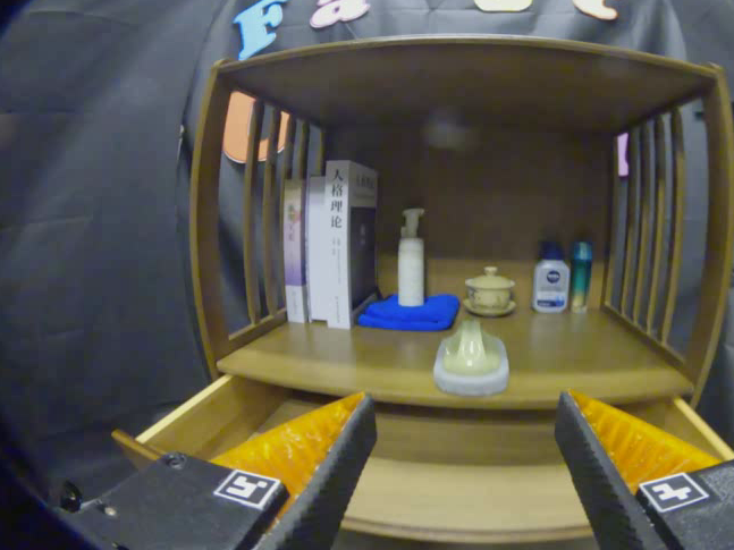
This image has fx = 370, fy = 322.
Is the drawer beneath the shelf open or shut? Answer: Open
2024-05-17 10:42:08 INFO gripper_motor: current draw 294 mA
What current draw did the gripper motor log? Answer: The gripper motor logged a current draw of 294 mA.
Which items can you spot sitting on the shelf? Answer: Books, blue cloth, pump bottle, lidded cup, soap dish, two small bottles
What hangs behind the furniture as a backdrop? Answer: Dark fabric with colourful letters
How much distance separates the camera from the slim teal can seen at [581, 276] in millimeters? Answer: 550 millimeters.
